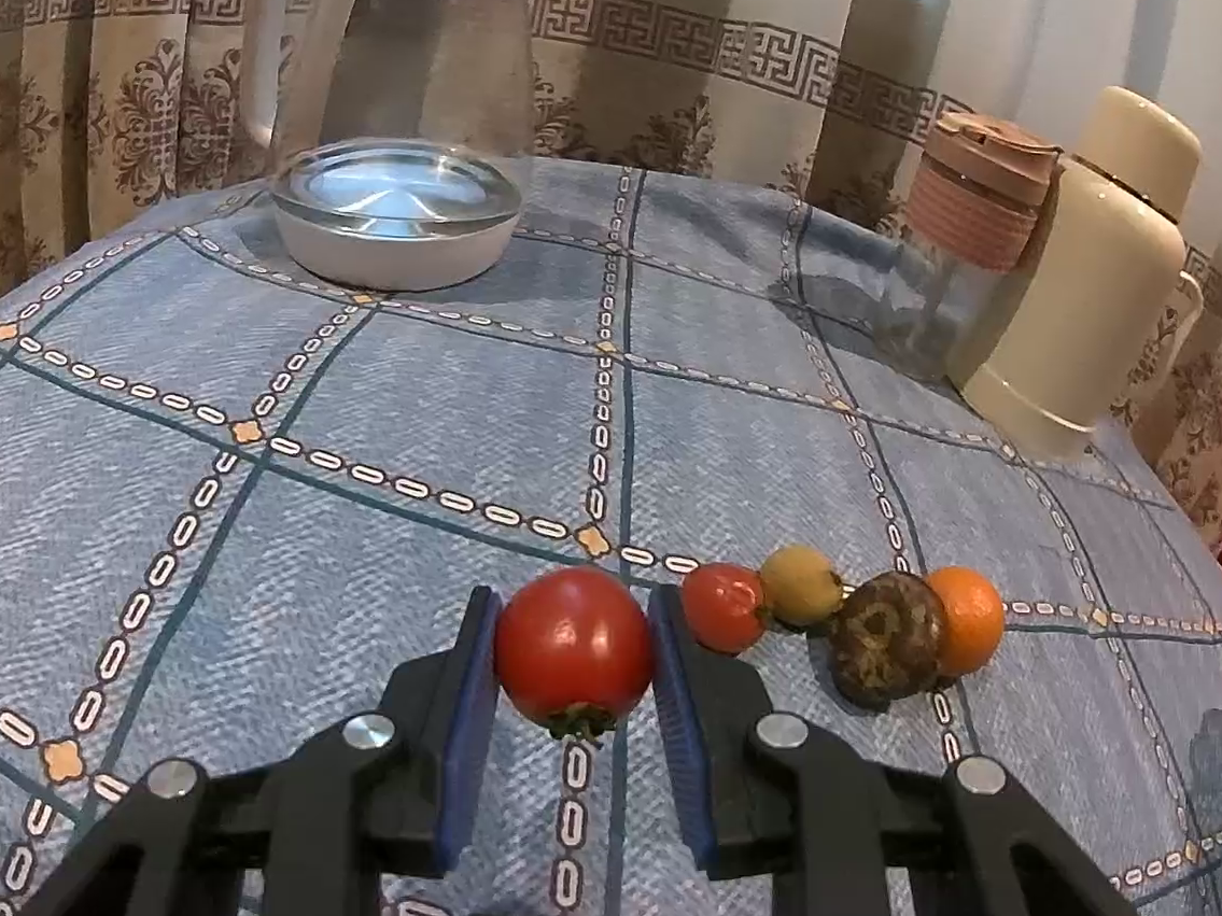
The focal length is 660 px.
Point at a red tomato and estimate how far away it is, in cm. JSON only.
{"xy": [572, 646], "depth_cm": 10.5}
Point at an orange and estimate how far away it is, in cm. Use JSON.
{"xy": [972, 607], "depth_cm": 18.6}
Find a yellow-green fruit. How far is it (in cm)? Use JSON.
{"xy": [799, 582], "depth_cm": 20.2}
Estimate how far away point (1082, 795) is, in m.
0.160
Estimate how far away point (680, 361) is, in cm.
33.0
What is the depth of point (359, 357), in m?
0.269
